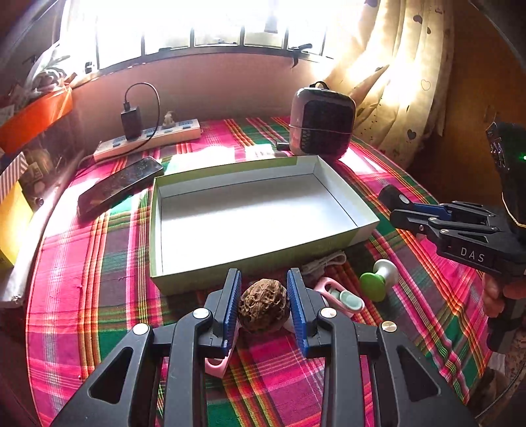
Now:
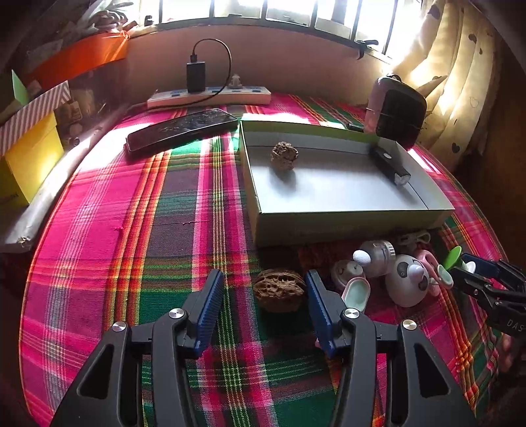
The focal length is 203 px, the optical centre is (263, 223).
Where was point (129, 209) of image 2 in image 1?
[84, 269]
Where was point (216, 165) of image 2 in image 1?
[142, 221]
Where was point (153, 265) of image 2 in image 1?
[103, 312]
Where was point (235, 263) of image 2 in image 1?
[152, 308]
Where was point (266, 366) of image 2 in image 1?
hidden
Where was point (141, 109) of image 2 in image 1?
[90, 162]
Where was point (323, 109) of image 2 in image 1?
[256, 130]
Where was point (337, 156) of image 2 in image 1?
[251, 188]
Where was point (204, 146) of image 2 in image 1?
[134, 202]
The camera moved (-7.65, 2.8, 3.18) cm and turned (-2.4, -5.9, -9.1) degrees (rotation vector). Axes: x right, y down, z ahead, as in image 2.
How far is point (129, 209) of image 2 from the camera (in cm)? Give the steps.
Match in image 1: (84, 269)
Lens distortion: too large to triangulate
Estimated depth ≈ 15.5 cm
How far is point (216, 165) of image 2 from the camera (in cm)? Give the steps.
Match in image 1: (142, 221)
Lens distortion: too large to triangulate
Estimated depth ≈ 20.6 cm
